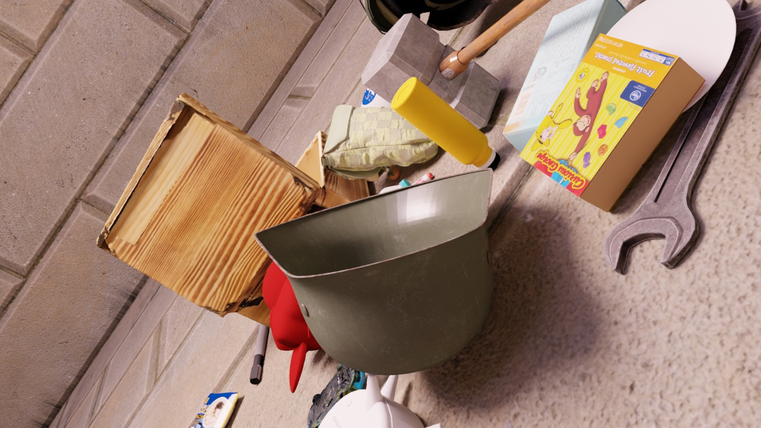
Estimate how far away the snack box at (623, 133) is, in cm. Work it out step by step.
Opposite edges: (658, 50), (564, 188)
Real size ≈ 14.3 cm
Size in the image = √((658 − 564)² + (188 − 50)²) = 167 px
Focal length ≈ 550 px
Distance = focal length × real size / size in the image = 550 × 14.3 / 167 = 47.1 cm
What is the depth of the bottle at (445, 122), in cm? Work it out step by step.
Opposite edges: (398, 88), (496, 166)
Real size ≈ 14.5 cm
Size in the image = √((496 − 398)² + (166 − 88)²) = 125 px
Distance = focal length × real size / size in the image = 550 × 14.5 / 125 = 63.8 cm
